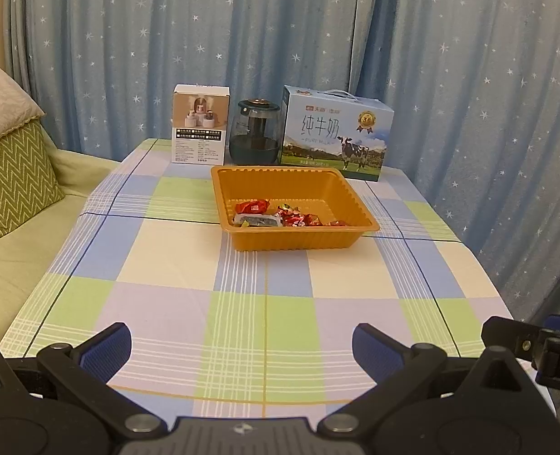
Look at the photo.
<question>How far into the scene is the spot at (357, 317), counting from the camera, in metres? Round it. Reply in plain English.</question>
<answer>Judging by eye, the spot at (357, 317) is 0.47 metres from the camera.</answer>
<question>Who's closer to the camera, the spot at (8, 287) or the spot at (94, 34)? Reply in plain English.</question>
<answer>Checking the spot at (8, 287) against the spot at (94, 34), the one with less depth is the spot at (8, 287).</answer>
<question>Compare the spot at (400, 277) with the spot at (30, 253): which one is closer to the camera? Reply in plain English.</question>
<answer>Looking at the spot at (400, 277) and the spot at (30, 253), the camera sits closer to the spot at (400, 277).</answer>
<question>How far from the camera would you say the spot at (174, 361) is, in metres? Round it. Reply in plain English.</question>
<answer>Along the camera's viewing axis, the spot at (174, 361) is 0.36 metres out.</answer>
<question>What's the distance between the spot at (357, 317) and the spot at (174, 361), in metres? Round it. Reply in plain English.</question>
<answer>Measured point to point, the spot at (357, 317) and the spot at (174, 361) are 0.26 metres apart.</answer>
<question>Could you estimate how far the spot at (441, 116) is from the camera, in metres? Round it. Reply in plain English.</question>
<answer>The distance from the camera to the spot at (441, 116) is 0.94 metres.</answer>
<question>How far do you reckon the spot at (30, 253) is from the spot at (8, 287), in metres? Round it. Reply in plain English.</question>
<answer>As the crow flies, the spot at (30, 253) to the spot at (8, 287) is 0.16 metres.</answer>
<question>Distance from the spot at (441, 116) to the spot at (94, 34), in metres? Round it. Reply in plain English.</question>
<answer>The estimated distance from the spot at (441, 116) to the spot at (94, 34) is 1.29 metres.</answer>
